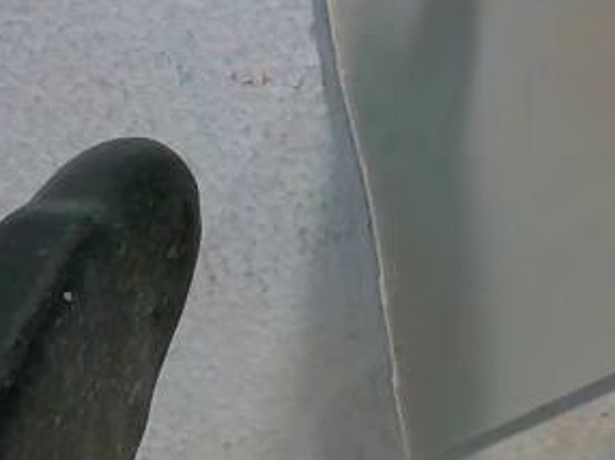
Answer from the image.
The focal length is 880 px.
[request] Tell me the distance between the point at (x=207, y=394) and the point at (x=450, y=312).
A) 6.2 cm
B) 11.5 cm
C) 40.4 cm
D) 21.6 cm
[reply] A)
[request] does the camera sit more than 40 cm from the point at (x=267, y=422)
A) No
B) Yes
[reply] A)
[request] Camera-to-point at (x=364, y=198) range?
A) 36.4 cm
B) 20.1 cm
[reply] B)
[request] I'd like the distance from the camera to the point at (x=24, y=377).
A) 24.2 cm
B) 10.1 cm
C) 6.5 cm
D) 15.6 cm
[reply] C)
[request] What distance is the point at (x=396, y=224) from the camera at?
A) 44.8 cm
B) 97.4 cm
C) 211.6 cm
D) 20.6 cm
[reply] D)
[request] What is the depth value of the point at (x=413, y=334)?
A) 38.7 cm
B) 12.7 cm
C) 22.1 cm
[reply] C)
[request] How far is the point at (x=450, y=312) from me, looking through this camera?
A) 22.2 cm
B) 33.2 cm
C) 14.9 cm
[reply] A)
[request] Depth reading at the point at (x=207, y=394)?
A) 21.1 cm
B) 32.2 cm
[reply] A)
